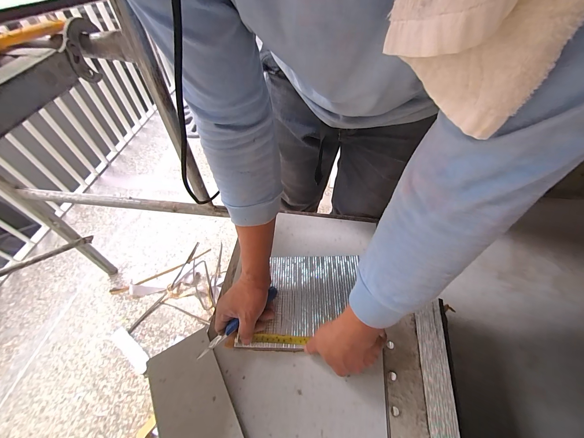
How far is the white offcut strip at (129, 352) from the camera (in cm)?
93.2
